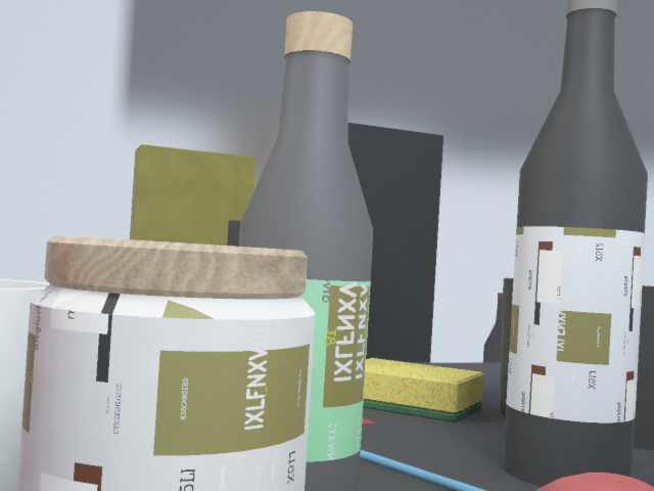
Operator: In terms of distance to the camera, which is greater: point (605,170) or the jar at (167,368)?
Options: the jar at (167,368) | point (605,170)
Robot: point (605,170)
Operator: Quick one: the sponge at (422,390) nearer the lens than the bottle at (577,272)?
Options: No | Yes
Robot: No
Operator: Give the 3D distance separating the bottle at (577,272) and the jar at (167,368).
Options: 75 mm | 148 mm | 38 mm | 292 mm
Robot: 292 mm
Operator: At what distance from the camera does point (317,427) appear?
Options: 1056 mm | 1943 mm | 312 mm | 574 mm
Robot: 312 mm
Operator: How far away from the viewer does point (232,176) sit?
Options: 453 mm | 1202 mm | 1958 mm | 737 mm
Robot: 1958 mm
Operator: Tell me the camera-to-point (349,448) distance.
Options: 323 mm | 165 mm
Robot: 323 mm
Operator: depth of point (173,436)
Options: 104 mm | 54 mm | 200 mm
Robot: 200 mm
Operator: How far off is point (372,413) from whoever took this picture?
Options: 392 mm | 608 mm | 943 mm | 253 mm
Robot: 608 mm
